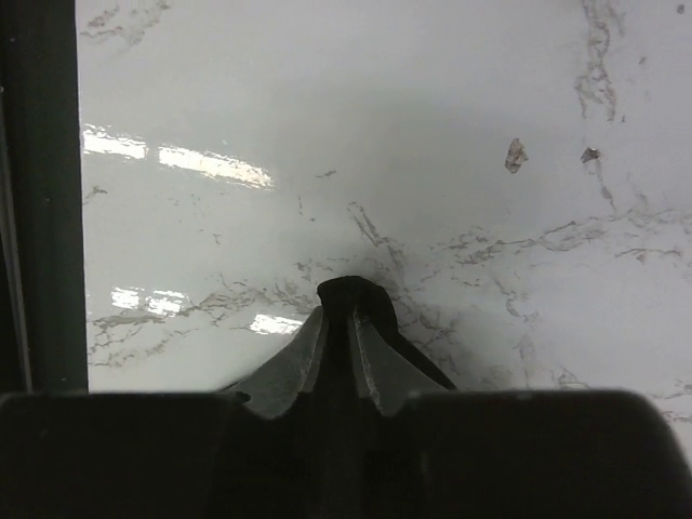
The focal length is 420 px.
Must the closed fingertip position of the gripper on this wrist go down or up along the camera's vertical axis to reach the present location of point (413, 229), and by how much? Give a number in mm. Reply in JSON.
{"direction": "up", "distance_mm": 32}

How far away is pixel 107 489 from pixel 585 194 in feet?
0.517

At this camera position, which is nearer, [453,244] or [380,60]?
[380,60]

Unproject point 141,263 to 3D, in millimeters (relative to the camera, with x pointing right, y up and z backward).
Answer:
(-74, -1, -153)

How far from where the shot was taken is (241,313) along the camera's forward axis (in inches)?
6.39

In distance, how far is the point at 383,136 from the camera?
0.136 metres

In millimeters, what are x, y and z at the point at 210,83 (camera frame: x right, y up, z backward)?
(-41, 54, -128)

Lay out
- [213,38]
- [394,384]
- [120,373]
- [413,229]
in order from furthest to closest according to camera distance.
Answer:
[120,373], [413,229], [213,38], [394,384]

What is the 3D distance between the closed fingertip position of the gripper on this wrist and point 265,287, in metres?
0.031

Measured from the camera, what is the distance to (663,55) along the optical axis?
0.416 feet

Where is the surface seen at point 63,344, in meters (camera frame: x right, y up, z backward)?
(-0.113, -0.034, -0.168)

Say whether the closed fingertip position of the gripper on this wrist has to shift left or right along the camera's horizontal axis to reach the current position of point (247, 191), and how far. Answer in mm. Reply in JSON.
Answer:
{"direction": "left", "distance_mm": 31}

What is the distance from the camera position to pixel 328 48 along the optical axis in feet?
0.408

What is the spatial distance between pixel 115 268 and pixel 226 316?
0.044 m

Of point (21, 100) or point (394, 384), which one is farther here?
point (21, 100)

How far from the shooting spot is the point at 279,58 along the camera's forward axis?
0.125 meters

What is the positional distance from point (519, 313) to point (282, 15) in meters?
0.133

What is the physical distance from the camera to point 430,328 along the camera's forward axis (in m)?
0.167

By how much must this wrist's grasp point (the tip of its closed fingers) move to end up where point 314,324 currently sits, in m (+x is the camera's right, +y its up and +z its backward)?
(-0.007, 0.001, 0.022)

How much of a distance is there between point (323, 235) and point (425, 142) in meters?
0.046

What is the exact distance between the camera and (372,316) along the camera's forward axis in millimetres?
148

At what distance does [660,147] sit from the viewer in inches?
5.45

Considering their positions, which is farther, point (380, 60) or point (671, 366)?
point (671, 366)

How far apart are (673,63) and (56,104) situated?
0.190 m

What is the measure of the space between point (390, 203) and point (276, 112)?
48 millimetres

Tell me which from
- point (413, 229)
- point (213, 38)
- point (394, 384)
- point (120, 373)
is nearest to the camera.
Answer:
point (394, 384)

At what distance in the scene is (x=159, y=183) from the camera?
0.461 feet
